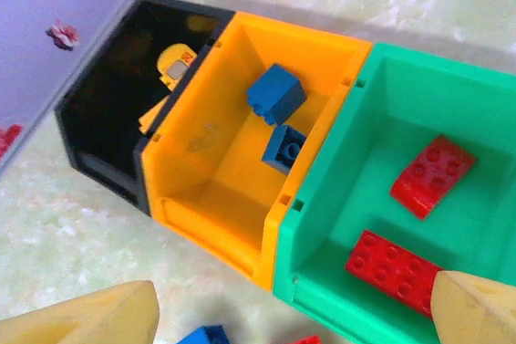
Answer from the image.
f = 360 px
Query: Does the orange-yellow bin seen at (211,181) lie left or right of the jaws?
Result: left
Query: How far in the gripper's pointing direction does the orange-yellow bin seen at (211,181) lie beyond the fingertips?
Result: 8.4 in
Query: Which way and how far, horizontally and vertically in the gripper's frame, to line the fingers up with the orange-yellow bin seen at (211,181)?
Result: 2.8 in left, then 3.4 in down
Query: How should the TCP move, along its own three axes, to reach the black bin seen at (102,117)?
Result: 7.2 in left, then 1.6 in down, then 10.3 in forward
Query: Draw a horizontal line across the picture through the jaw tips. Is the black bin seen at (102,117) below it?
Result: no
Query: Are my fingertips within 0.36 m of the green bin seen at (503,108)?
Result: yes
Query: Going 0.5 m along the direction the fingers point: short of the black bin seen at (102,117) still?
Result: no
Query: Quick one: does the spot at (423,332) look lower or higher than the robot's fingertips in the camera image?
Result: lower
